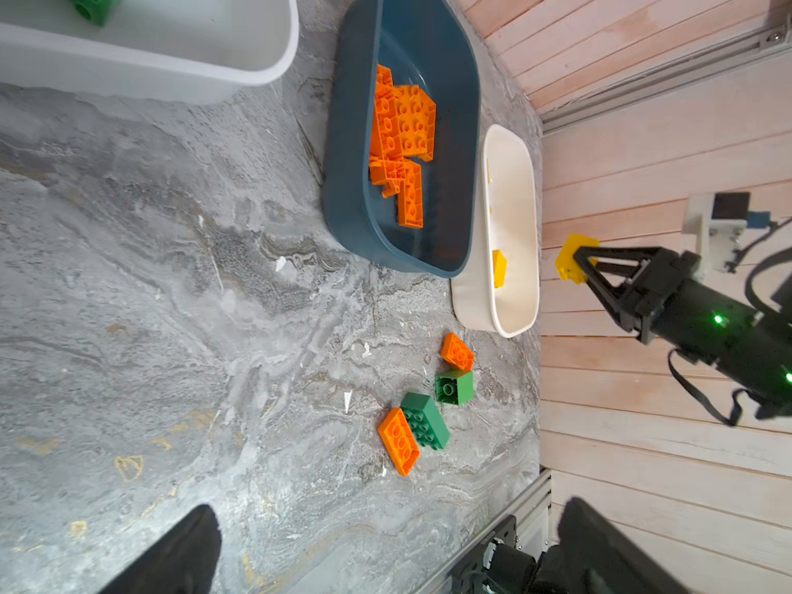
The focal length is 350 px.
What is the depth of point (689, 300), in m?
0.317
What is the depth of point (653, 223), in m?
0.677
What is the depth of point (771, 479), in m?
0.571
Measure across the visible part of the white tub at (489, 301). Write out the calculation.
Actual size ≈ 26.0 cm
Edges: (486, 330), (528, 150)
Size in the image = √((528 − 486)² + (330 − 150)²) = 185 px
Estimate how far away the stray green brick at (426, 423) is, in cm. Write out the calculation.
Actual size ≈ 6.8 cm
Edges: (413, 392), (438, 449)
Size in the image = √((438 − 413)² + (449 − 392)²) = 62 px
Depth = focal length × actual size / size in the image = 350 × 6.8 / 62 = 38.4 cm
